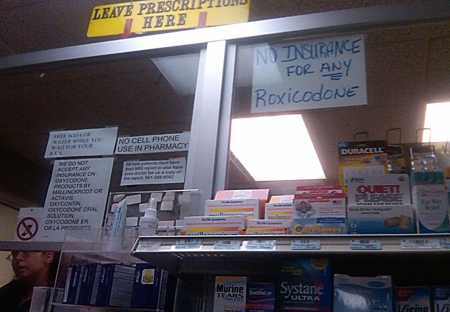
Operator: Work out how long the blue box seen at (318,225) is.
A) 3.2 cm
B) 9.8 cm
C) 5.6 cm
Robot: B)
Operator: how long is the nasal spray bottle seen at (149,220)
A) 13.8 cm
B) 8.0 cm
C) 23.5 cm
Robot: B)
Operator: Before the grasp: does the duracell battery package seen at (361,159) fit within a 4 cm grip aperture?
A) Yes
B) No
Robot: B)
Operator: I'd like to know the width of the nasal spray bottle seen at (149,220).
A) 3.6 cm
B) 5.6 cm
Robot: A)
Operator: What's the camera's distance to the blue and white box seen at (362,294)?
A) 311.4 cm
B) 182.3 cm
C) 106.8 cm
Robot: C)
